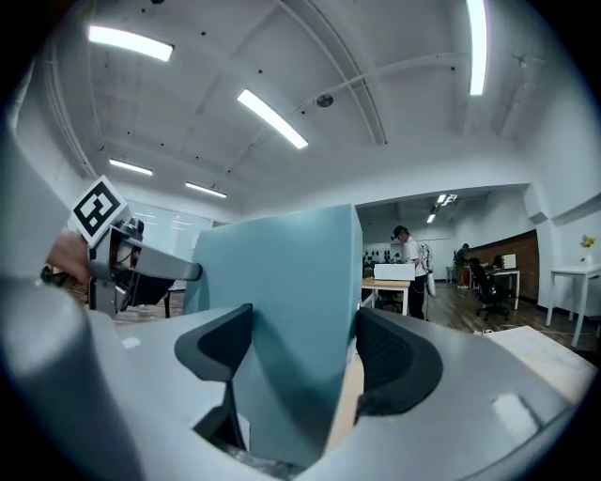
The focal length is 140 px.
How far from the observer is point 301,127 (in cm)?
239.7

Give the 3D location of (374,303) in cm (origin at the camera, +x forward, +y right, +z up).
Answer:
(259.0, 146.3, -135.4)

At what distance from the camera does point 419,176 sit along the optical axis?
1898mm

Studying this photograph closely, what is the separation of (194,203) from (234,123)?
121.46 inches

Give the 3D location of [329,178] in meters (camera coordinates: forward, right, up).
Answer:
(3.021, 0.584, 1.331)

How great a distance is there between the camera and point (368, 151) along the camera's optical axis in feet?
8.195

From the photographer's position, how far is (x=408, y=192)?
200.4cm

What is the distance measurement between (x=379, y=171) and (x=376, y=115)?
1.006 metres

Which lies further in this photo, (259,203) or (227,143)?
(259,203)

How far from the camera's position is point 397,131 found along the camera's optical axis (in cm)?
200.2

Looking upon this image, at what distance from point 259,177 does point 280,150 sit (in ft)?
4.598

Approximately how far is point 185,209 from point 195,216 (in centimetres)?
40.9

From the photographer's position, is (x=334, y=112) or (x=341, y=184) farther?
(x=341, y=184)

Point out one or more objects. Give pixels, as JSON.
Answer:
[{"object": "box", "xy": [282, 281]}]

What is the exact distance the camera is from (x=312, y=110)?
200.4cm

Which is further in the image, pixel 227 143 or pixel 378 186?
pixel 227 143

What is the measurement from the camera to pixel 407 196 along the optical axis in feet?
6.691

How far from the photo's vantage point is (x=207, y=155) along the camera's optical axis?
311.4 centimetres
